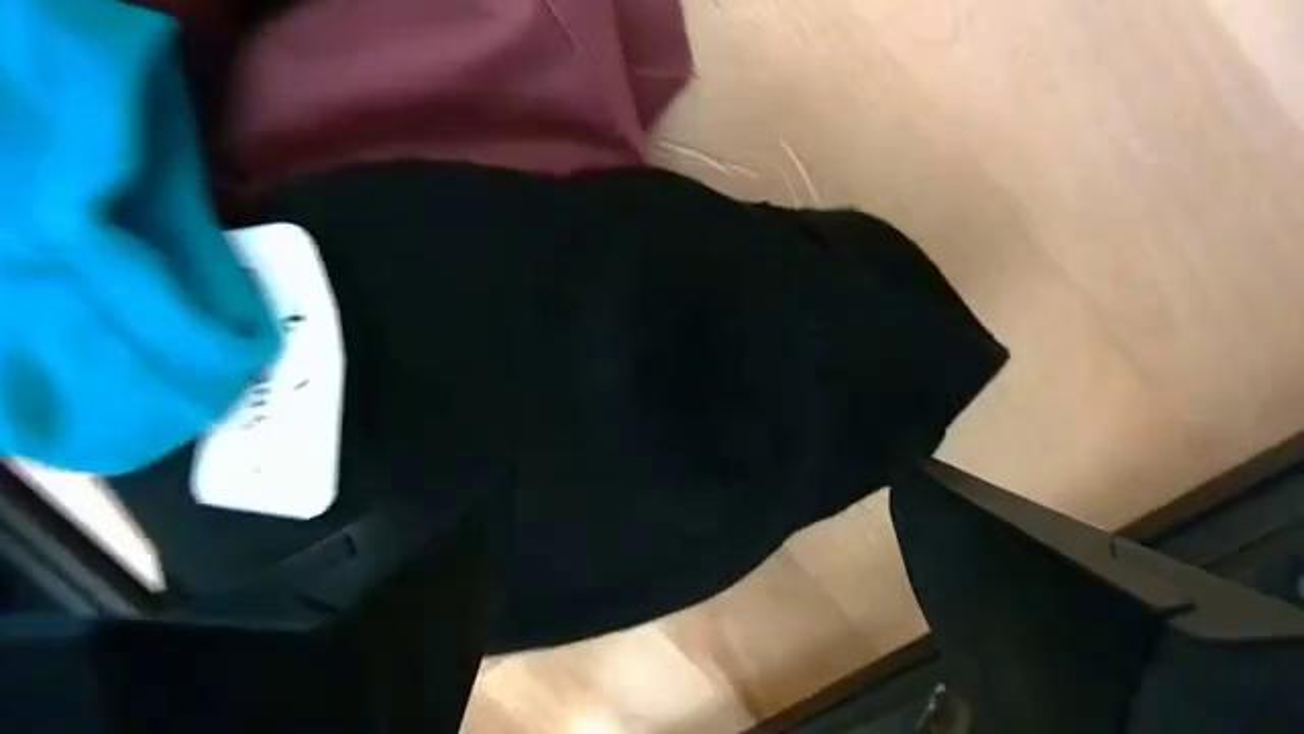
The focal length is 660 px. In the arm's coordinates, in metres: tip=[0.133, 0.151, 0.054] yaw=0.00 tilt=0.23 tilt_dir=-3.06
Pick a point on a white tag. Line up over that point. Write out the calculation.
White tag: at (288, 451)
Spot straight below the gripper: (738, 402)
Offset right in the image: about -0.079 m
Offset up in the image: about -0.002 m
Image right, in the arm's axes = (cos(yaw), sin(yaw)) = (cos(0.00), sin(0.00)) = (1.000, 0.000)
Image up, in the arm's axes = (-sin(yaw), cos(yaw)) = (0.000, 1.000)
Move = offset right * image right + offset up * image up = -0.079 * (1.000, 0.000) + (-0.002) * (0.000, 1.000) = (-0.079, -0.002) m
Target = tip + move = (0.133, 0.151) + (-0.079, -0.002) = (0.054, 0.149) m
Length of the move = sqrt((-0.079)^2 + (-0.002)^2) = 0.079 m
Lined up before moving (within 0.02 m)? 0.079 >= 0.02, so no
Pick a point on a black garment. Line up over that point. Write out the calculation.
Black garment: at (655, 347)
Spot straight below the gripper: (738, 402)
Offset right in the image: about -0.017 m
Offset up in the image: about 0.012 m
Image right, in the arm's axes = (cos(yaw), sin(yaw)) = (cos(0.00), sin(0.00)) = (1.000, 0.000)
Image up, in the arm's axes = (-sin(yaw), cos(yaw)) = (0.000, 1.000)
Move = offset right * image right + offset up * image up = -0.017 * (1.000, 0.000) + 0.012 * (0.000, 1.000) = (-0.017, 0.012) m
Target = tip + move = (0.133, 0.151) + (-0.017, 0.012) = (0.116, 0.163) m
Length of the move = sqrt((-0.017)^2 + 0.012^2) = 0.021 m
Lined up before moving (within 0.02 m)? 0.021 >= 0.02, so no
